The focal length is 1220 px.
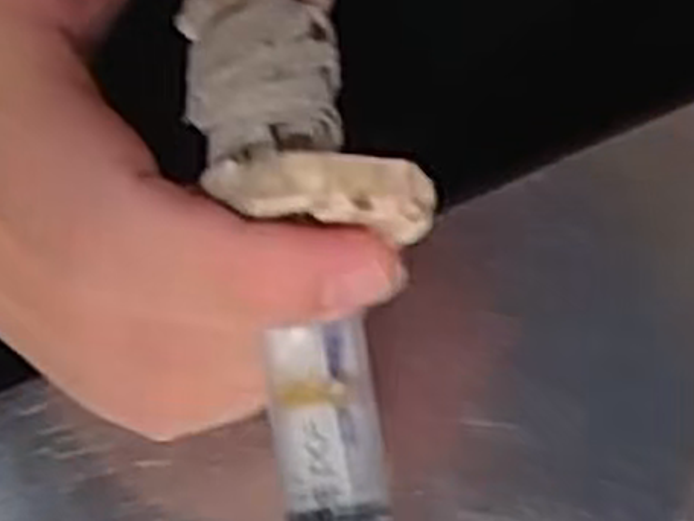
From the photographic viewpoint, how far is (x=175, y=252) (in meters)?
0.167

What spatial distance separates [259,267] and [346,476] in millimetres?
36

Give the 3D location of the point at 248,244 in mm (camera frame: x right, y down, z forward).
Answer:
(-14, -2, 169)

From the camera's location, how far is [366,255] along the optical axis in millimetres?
173

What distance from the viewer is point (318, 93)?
7.19 inches

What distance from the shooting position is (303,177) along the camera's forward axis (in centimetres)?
16.9

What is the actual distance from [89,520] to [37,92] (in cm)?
10.4

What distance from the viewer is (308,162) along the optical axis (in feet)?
0.557

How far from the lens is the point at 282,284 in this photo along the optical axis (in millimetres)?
171

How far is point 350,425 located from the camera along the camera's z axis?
18.3 centimetres

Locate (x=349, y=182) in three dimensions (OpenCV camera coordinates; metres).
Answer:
(0.000, -0.011, 0.170)

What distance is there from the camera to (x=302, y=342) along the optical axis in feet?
0.613

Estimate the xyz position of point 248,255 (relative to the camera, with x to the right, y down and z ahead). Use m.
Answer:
(-0.014, -0.001, 0.169)

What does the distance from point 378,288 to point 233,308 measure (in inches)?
0.84

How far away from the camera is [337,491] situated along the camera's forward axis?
0.180 m
